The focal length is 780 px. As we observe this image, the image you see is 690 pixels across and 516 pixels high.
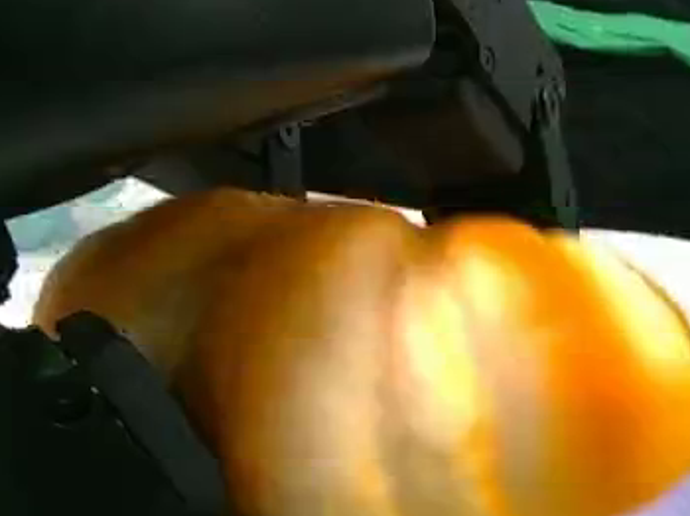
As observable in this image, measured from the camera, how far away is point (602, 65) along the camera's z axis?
27.69 inches

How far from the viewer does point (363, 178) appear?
2.378 ft

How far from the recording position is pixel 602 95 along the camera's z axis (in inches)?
27.73

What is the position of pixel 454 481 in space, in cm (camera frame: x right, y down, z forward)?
(1.3, 2.7, 9.2)

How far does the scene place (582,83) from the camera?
0.705 m

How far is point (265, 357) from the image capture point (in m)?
0.093

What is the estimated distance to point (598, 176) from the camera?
717 mm

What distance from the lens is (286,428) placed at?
0.091 meters

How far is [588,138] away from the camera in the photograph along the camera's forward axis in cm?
71.2

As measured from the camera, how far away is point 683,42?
713 millimetres
